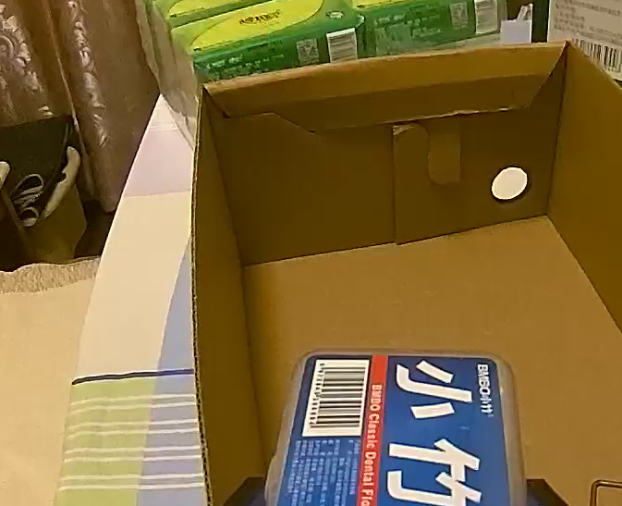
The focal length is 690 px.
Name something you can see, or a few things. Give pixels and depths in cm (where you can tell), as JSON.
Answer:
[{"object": "blue label", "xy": [408, 487], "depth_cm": 12.9}, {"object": "open cardboard box", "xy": [223, 200]}]

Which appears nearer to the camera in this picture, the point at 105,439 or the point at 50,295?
the point at 105,439

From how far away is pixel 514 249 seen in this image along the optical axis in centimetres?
42.3

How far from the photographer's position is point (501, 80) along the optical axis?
0.371 metres

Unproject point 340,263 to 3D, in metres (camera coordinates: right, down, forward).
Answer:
(0.018, 0.006, 0.430)

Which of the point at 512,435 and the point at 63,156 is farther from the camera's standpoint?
the point at 63,156

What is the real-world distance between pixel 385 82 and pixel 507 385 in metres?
0.244

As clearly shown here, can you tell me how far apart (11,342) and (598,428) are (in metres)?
0.724

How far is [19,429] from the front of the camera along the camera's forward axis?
704 mm

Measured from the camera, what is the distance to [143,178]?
0.536 m

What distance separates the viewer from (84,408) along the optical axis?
0.370 meters

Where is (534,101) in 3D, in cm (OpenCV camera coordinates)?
(12.8, -9.1, 38.3)

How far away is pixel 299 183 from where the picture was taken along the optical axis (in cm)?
40.4

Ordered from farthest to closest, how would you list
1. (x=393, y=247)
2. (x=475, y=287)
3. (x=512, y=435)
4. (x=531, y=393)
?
(x=393, y=247)
(x=475, y=287)
(x=531, y=393)
(x=512, y=435)

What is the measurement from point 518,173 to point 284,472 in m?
0.328

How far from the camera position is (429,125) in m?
0.385

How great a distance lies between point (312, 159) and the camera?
39.4 centimetres

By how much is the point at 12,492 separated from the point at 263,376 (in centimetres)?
43.5
